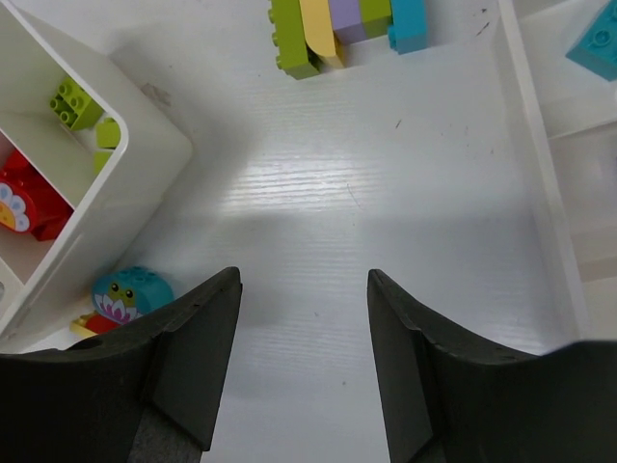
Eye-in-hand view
When the wide tray at (146, 146) is dragged toward the photo's centre, which side of it leads, right or left?
Options: right | left
=> right
In a photo editor, should I drag the red brick at (29, 202) right or left to bring it horizontally closer to the cyan brick at (598, 43)?
Options: right | left
=> right
To slide the red brick at (29, 202) away from the cyan brick at (598, 43), which way do I push it, right or left, from the camera's view?
Options: right | left
=> left
